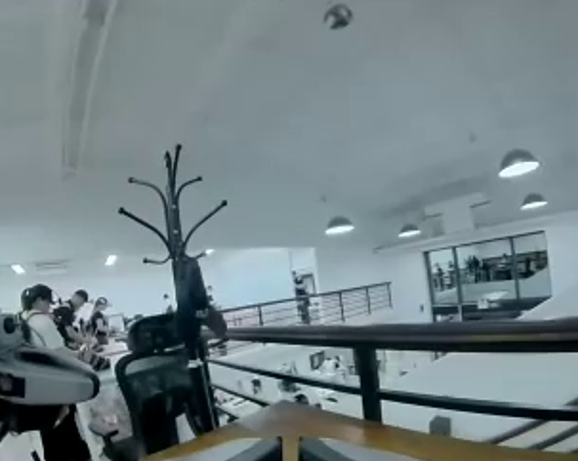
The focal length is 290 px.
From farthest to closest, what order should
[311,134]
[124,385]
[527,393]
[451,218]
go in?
[451,218] > [311,134] > [527,393] > [124,385]

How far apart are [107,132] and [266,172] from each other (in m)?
2.69

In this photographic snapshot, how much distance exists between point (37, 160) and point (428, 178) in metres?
6.73

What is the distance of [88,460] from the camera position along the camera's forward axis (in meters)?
1.59

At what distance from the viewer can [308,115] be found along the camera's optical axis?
395.4cm

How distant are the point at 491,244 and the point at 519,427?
18.946 feet

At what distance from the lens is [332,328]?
3.238 feet

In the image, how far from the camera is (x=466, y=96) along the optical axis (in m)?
3.48

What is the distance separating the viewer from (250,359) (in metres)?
4.77

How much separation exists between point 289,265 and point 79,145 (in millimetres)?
4298

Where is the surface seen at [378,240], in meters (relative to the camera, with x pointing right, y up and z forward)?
(2.187, -0.215, 6.923)

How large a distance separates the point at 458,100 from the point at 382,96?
1.07m

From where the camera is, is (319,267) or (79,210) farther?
(319,267)

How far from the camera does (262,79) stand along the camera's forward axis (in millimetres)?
3238

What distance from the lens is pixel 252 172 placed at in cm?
520.0

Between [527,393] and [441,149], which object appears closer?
[527,393]

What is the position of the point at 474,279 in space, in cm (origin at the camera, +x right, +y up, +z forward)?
(454.5, -102.6, 629.9)

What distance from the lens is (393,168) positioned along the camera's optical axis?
5473 mm

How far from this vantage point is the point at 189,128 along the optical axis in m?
3.85

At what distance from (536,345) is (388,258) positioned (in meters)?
6.80

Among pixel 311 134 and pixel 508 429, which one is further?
pixel 311 134

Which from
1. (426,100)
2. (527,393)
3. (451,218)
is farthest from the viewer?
(451,218)

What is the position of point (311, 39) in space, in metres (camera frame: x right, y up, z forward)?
(0.221, 1.951, 2.779)
